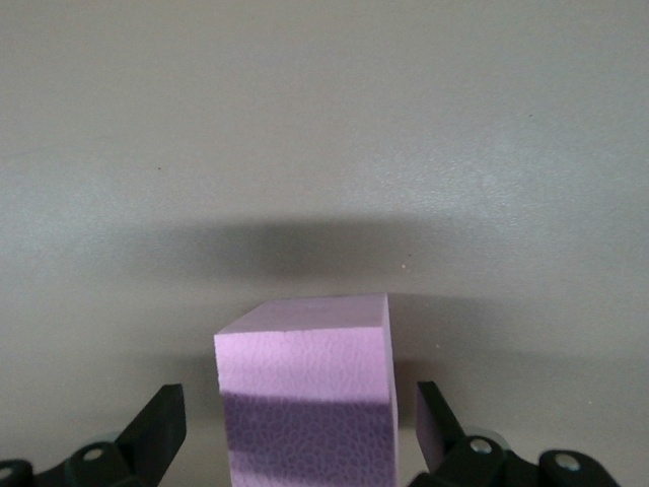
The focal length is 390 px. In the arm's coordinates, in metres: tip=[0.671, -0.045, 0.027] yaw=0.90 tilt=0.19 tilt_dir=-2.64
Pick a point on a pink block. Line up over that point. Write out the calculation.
Pink block: at (305, 364)
Spot straight below the gripper: (300, 387)
Gap right in the image ~ 0.008 m
Gap up in the image ~ 0.019 m
Image right, in the arm's axes = (cos(yaw), sin(yaw)) = (cos(0.90), sin(0.90)) = (0.622, 0.783)
Image up, in the arm's axes = (-sin(yaw), cos(yaw)) = (-0.783, 0.622)
Move = gap right * image right + gap up * image up = 0.008 * (0.622, 0.783) + 0.019 * (-0.783, 0.622) = (-0.010, 0.018) m
New position = tip + move = (0.671, -0.045) + (-0.010, 0.018) = (0.661, -0.027) m
Distance to move = sqrt((-0.010)**2 + 0.018**2) = 0.021 m
Lined up already (within 0.02 m)? 0.021 >= 0.02, so no
